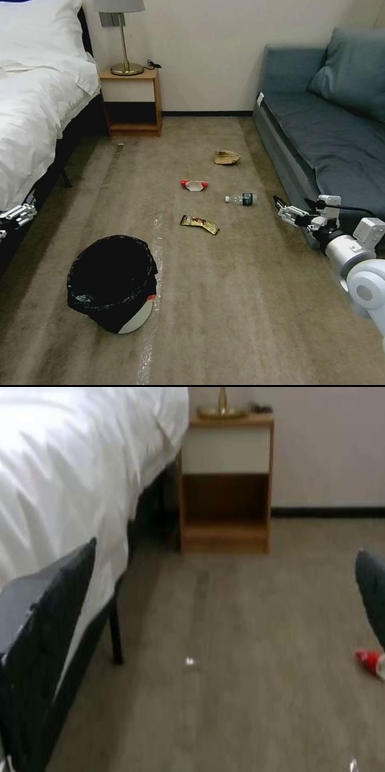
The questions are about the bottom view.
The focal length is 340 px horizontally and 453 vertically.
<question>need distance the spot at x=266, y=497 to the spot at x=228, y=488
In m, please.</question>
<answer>0.243 metres</answer>
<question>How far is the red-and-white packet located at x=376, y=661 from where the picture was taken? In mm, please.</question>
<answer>907 millimetres</answer>
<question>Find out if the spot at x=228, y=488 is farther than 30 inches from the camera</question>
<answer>Yes</answer>
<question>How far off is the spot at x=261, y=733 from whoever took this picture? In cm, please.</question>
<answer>79.9 centimetres</answer>
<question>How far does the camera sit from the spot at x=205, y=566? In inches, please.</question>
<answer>57.3 inches</answer>
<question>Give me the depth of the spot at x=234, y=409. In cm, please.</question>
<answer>140.8 centimetres</answer>
